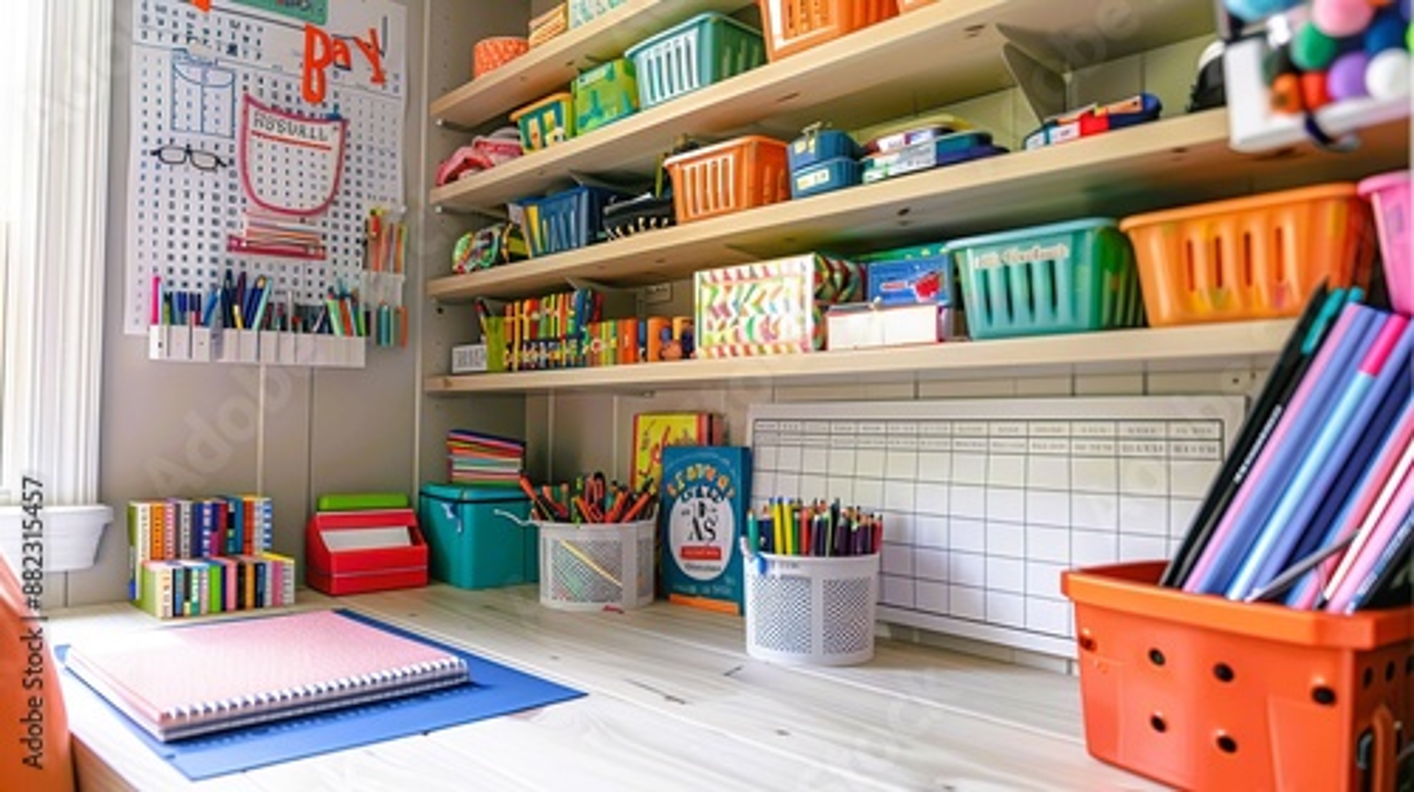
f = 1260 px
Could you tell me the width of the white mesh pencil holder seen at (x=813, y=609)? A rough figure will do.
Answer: Approx. 93 mm.
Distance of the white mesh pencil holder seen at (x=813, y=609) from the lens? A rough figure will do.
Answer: Approx. 921 mm.
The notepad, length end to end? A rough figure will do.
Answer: Approx. 270 mm.
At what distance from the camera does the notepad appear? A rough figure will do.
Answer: Approx. 862 mm.
